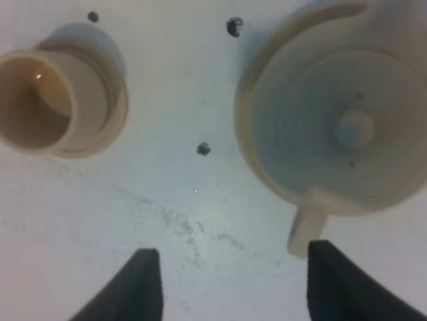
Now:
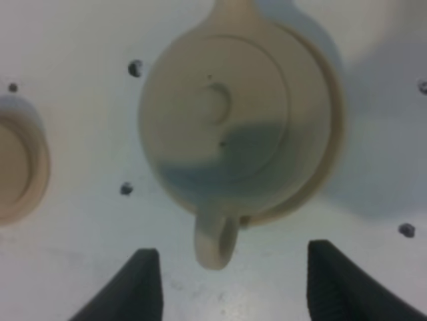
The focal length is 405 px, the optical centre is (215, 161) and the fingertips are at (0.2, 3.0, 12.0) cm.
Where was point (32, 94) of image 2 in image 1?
[114, 28]
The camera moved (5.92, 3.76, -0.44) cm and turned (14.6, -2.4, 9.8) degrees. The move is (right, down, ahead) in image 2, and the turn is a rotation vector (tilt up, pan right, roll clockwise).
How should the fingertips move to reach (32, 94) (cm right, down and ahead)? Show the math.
Same point in image 1: (114, 28)
Lens distortion: small
Corrected for the turn = (114, 28) rotated by (-14.6, 2.4, -9.8) degrees = (124, 152)
Parallax in x = 124 - 32 = 92 px
Pixels from centre = 124 - 215 = -91 px
Depth = (focal length · move right - pixels from centre · move ahead) / parallax = (405 · 5.92 - (-91) · (-0.44)) / 92 = (2397.6 - 40.04) / 92 = 2357.56 / 92 = 25.6 cm
Right of the camera ≈ -11.4 cm
Down from the camera ≈ -4.2 cm
From the fingertips = (right, down, depth) - fingertips = (-11.4, -4.2, 25.6) - (0.2, 3.0, 12.0) = (-11.6, -7.2, 13.6) cm
Is that point where the fingertips would close? no
